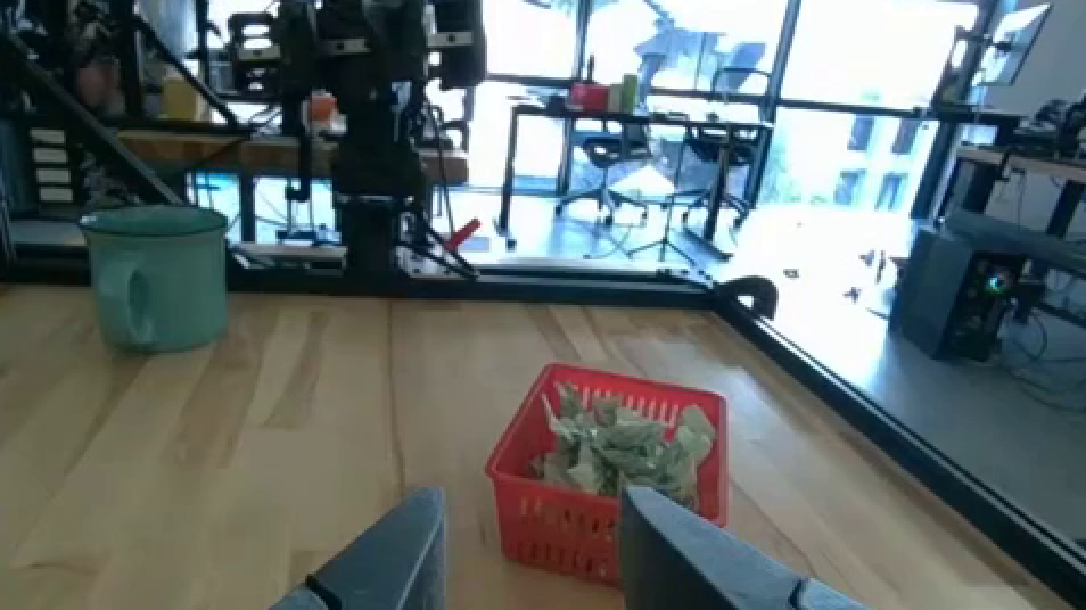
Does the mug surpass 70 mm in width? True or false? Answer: True.
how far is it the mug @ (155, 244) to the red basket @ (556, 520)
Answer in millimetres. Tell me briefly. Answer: About 373 mm apart.
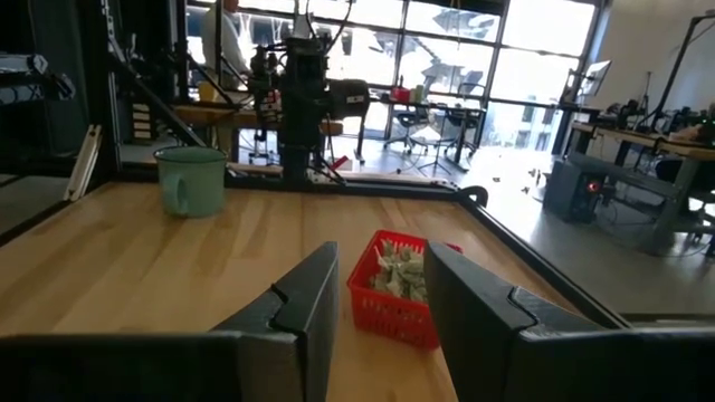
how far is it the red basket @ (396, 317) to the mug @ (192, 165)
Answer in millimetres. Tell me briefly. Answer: About 387 mm apart.
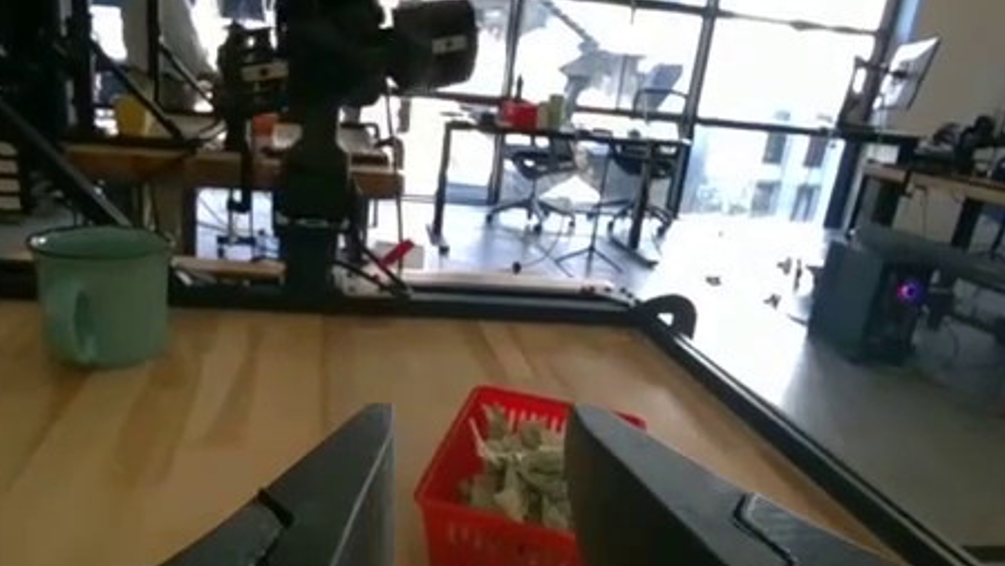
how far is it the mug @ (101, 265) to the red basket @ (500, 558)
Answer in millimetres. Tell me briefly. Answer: About 381 mm apart.
